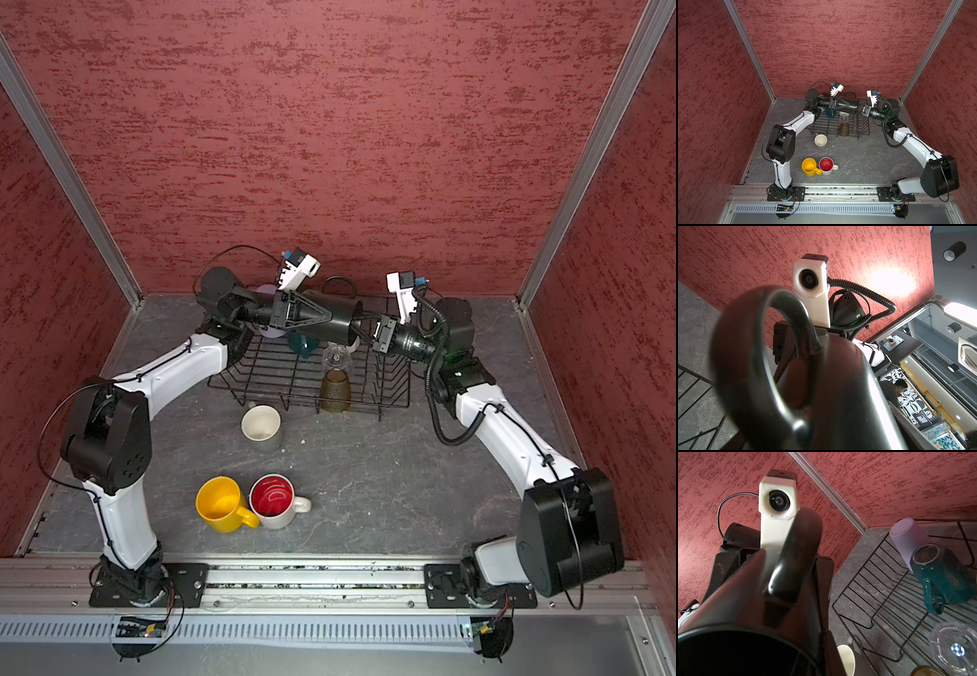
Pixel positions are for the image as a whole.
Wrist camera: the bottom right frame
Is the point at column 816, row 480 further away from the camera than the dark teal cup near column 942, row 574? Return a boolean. True
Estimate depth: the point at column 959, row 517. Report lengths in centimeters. 46.3 centimeters
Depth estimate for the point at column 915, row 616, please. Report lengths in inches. 14.6 inches
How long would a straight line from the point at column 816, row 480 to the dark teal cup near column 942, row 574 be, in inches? 25.8 inches
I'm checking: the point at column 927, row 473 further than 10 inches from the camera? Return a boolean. True
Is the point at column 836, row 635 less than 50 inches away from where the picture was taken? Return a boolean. True
